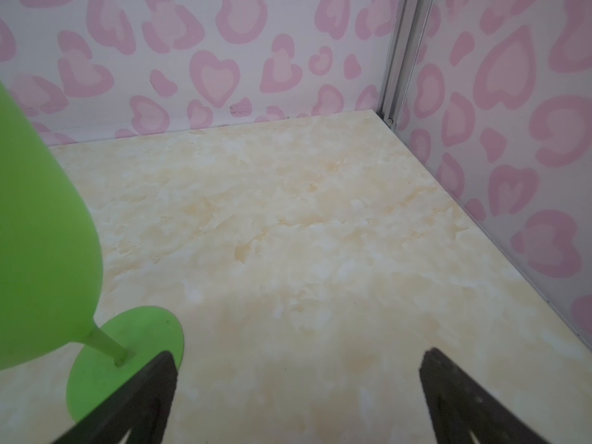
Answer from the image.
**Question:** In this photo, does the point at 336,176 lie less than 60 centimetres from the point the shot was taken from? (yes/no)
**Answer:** yes

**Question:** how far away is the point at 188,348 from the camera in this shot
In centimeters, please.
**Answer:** 18.1 centimetres

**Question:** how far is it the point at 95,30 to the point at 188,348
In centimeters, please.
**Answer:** 39.2 centimetres

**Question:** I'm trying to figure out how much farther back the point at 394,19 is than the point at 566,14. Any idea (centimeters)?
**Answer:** 16.4 centimetres

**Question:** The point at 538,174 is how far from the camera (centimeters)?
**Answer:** 25.4 centimetres

